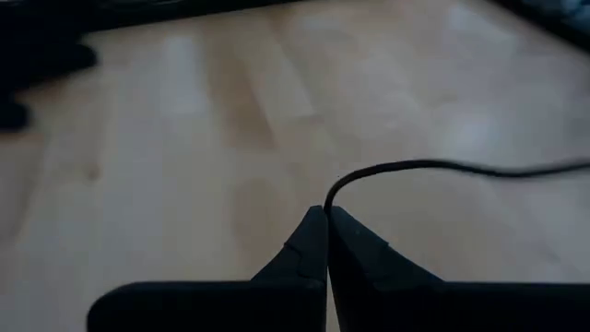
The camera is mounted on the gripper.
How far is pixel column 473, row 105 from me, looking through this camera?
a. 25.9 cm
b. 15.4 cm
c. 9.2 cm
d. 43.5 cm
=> a. 25.9 cm
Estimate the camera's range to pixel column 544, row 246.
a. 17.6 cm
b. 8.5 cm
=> a. 17.6 cm
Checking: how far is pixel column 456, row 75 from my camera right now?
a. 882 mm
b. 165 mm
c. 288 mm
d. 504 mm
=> c. 288 mm
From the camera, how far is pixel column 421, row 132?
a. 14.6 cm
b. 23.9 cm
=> b. 23.9 cm
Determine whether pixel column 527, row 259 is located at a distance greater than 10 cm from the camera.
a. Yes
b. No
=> a. Yes
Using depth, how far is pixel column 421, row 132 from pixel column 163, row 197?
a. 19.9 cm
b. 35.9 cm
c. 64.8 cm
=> a. 19.9 cm
